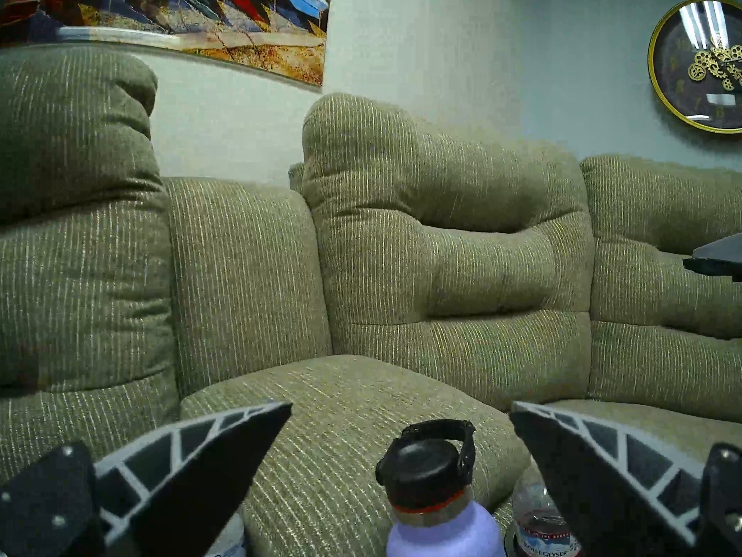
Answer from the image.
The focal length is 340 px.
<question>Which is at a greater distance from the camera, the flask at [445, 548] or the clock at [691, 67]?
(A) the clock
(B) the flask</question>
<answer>(A) the clock</answer>
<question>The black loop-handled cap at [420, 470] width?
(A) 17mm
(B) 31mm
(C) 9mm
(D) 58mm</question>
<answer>(D) 58mm</answer>
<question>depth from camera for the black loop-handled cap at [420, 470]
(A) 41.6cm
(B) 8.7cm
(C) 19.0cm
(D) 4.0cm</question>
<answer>(C) 19.0cm</answer>
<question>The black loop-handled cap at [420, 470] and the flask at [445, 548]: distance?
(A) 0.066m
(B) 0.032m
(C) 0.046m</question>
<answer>(C) 0.046m</answer>
